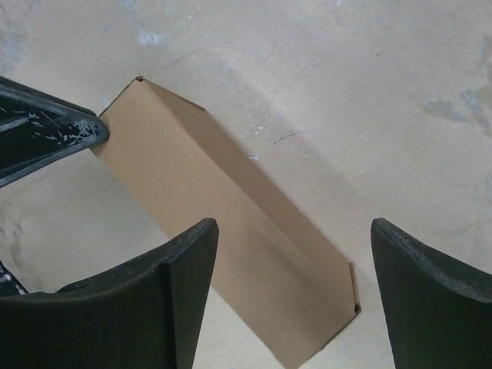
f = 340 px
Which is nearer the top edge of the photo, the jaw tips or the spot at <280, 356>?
The jaw tips.
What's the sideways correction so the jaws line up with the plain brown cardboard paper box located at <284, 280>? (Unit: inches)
Left 0.2 inches.
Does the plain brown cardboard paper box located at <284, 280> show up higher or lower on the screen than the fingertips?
Lower.
